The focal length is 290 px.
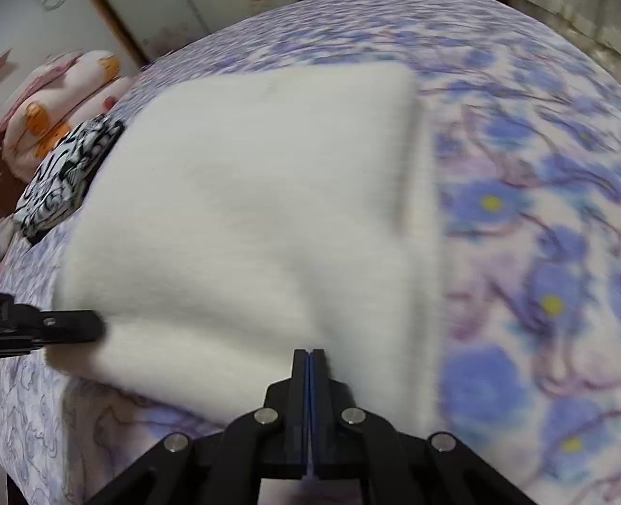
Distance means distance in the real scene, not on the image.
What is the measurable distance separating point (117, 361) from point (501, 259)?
0.23 metres

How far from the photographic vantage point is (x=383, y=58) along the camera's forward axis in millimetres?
310

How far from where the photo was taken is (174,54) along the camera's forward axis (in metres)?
1.13

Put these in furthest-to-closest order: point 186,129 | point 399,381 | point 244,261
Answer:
point 186,129, point 244,261, point 399,381

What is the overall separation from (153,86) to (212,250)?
1.02 m

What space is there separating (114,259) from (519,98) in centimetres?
37.4

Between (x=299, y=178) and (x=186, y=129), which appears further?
(x=186, y=129)

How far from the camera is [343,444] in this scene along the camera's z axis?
0.216ft

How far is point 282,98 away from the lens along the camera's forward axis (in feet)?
0.67

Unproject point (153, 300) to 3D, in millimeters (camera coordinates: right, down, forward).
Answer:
(-90, 26, 147)

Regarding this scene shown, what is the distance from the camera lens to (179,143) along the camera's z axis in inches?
7.42

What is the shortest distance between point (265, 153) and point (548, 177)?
0.20 metres

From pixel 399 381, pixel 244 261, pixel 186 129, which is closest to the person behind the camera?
pixel 399 381

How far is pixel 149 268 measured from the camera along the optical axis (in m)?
0.15

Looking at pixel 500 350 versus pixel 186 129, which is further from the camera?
pixel 186 129

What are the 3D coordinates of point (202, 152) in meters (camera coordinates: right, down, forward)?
(-0.072, -0.069, 0.178)

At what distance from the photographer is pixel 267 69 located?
15.43 inches

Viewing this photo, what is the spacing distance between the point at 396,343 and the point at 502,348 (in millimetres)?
60

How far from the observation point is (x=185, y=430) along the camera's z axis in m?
0.14

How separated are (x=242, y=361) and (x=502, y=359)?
13.2 cm

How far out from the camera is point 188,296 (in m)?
0.14

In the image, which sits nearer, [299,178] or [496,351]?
[496,351]

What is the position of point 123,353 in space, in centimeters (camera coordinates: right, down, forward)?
(-11.4, 5.8, 14.1)
